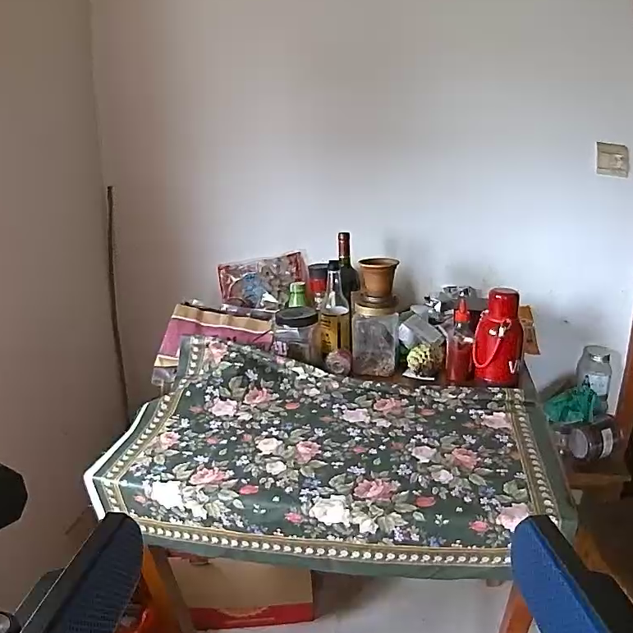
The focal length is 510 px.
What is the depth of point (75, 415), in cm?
132.5
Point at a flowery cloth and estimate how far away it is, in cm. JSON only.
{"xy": [266, 458], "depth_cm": 81.3}
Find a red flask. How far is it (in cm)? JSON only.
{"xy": [499, 339], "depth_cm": 94.4}
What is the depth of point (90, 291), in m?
1.354
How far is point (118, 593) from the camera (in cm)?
9.7
